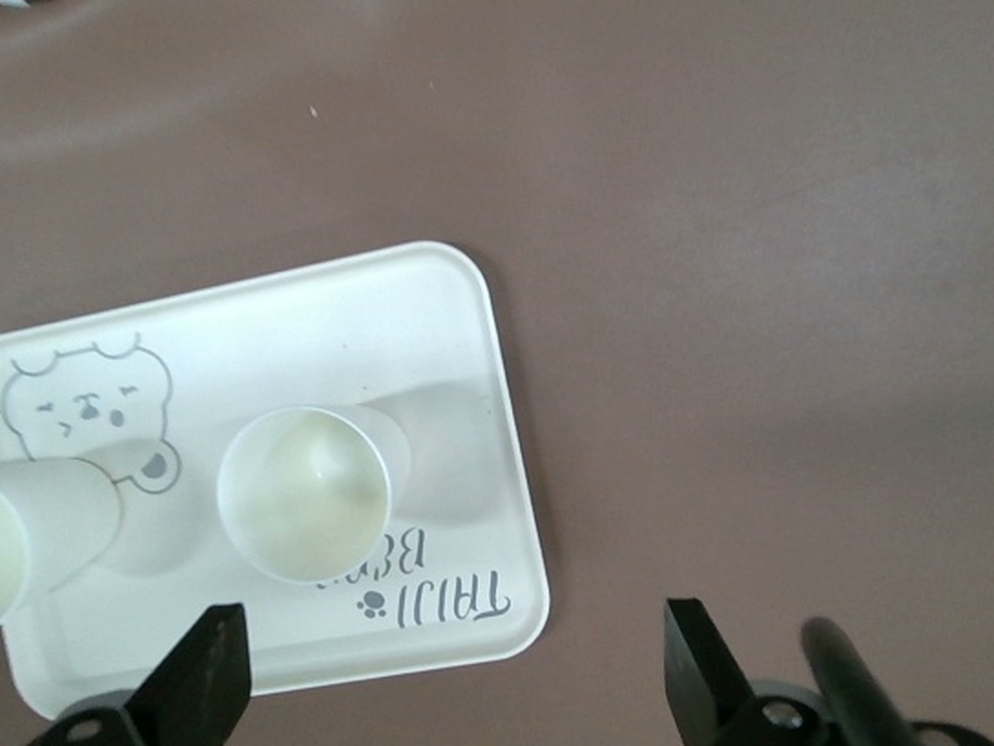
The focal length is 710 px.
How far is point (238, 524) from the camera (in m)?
0.311
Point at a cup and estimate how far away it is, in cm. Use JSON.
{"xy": [312, 478], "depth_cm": 38.3}
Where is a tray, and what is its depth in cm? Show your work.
Position in the image: (139, 389)
Edge pixels: (206, 291), (295, 688)
Span in the image = √((295 − 206)² + (688 − 291)²) = 407 px
True span ≈ 22.4 cm
Distance from the camera = focal length × true span ÷ span in the image = 710 × 22.4 ÷ 407 = 39.1 cm
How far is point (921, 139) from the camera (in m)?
0.346
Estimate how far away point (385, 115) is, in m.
0.372
